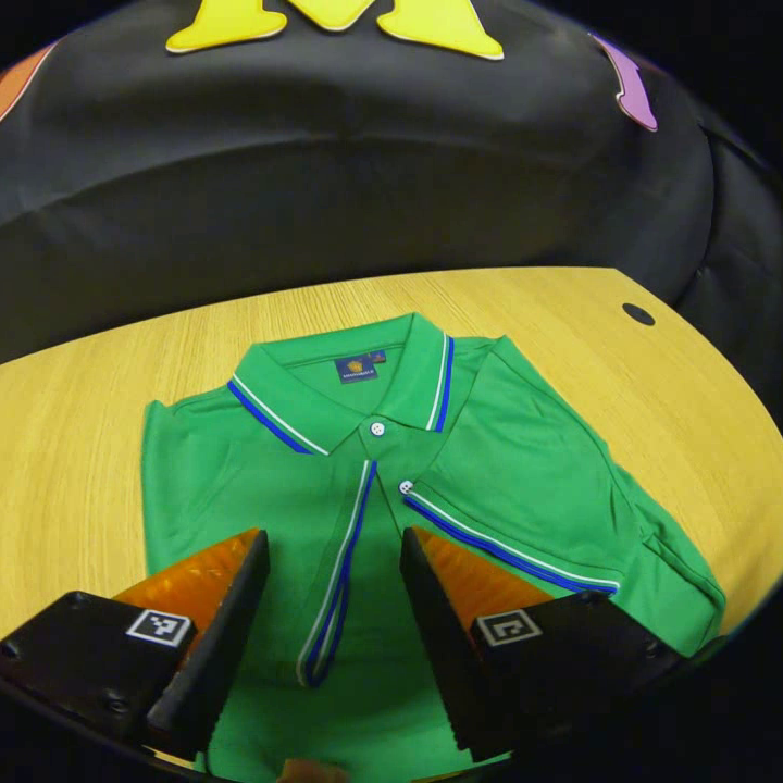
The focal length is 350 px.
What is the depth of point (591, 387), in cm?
24.4
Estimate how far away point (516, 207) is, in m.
0.335
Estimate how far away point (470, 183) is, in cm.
30.2
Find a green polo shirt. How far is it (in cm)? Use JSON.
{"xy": [386, 425], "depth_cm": 22.1}
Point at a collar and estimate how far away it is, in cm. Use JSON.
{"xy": [305, 417], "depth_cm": 22.7}
